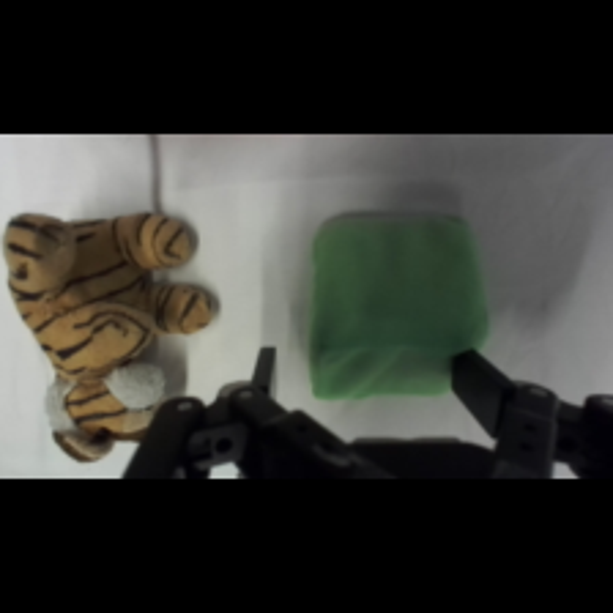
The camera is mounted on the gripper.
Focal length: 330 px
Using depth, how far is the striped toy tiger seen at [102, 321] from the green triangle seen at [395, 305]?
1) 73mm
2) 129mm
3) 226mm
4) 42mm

2

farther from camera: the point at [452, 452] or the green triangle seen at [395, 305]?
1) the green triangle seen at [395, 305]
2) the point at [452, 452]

1

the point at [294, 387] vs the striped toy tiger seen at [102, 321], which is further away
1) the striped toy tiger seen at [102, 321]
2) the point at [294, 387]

2

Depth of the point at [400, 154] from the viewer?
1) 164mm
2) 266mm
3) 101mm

1

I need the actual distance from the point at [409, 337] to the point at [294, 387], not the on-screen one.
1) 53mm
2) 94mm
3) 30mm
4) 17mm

2

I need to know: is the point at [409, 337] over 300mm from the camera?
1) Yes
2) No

2

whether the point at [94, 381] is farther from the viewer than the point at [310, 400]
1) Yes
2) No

2

